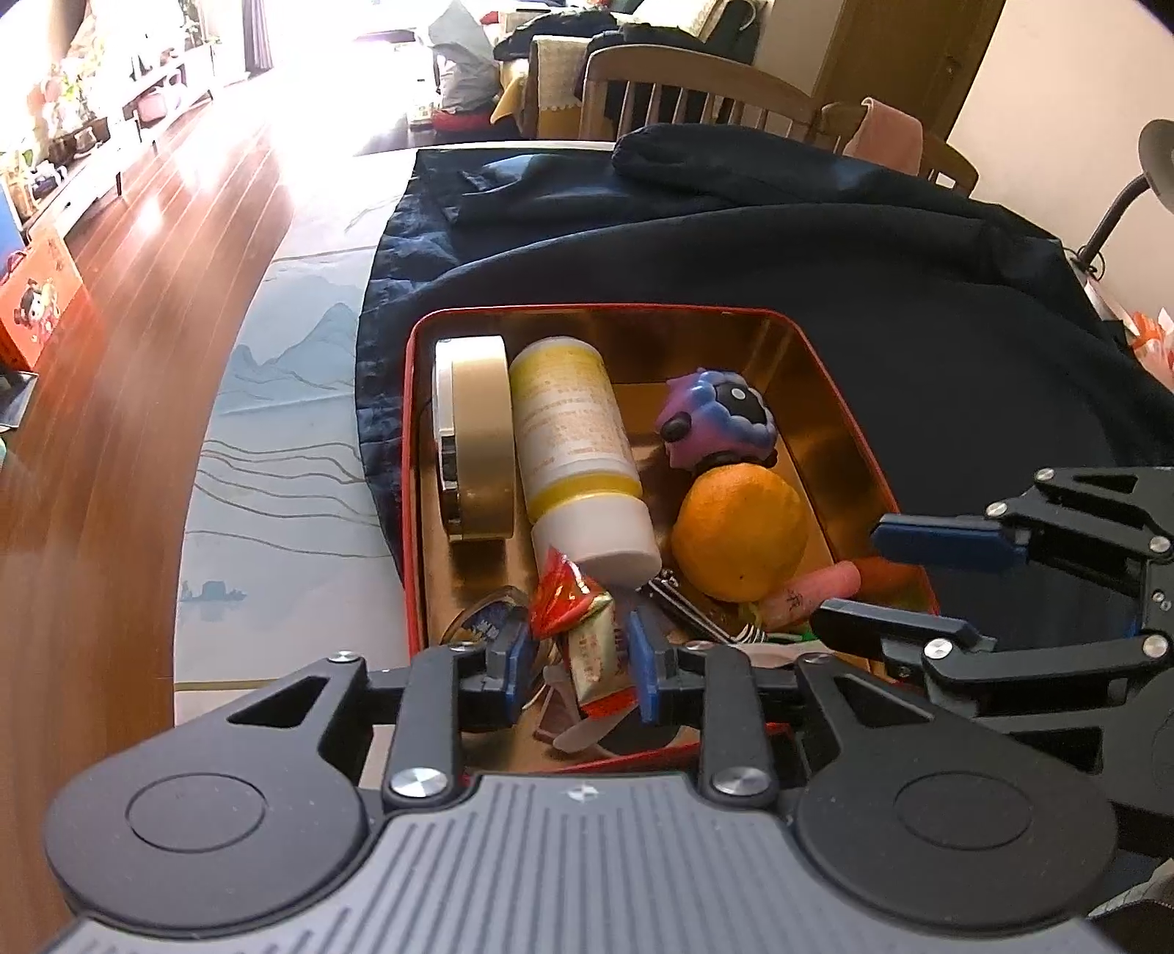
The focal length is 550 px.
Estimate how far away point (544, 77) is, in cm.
143.5
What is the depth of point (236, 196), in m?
1.76
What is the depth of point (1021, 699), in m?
0.09
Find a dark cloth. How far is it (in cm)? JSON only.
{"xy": [963, 346], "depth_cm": 37.5}
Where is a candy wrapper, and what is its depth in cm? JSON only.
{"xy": [572, 610], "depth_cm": 15.1}
